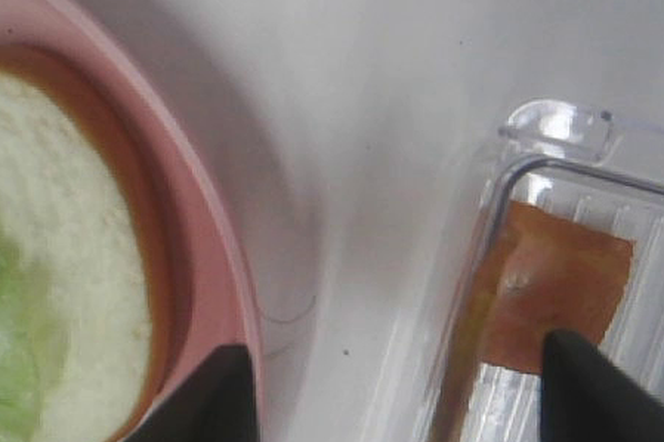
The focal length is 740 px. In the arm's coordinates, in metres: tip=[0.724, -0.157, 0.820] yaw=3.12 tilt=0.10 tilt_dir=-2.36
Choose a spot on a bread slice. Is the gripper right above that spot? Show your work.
Bread slice: pixel (9, 113)
Going straight down, the gripper lands at: (362, 235)
Error right in the picture ≈ -0.075 m
Error up in the picture ≈ 0.035 m
Picture right, in the arm's axes = (cos(yaw), sin(yaw)) = (cos(3.12), sin(3.12)) = (-1.000, 0.022)
Picture up, in the arm's axes = (-sin(yaw), cos(yaw)) = (-0.022, -1.000)
Move = error right × picture right + error up × picture up = -0.075 × (-1.000, 0.022) + 0.035 × (-0.022, -1.000) = (0.074, -0.037) m
Target = tip + move = (0.724, -0.157) + (0.074, -0.037) = (0.798, -0.194) m
Distance to move = √(0.074² + (-0.037)²) = 0.083 m
Lined up (within 0.02 m)? 0.083 ≥ 0.02, so no
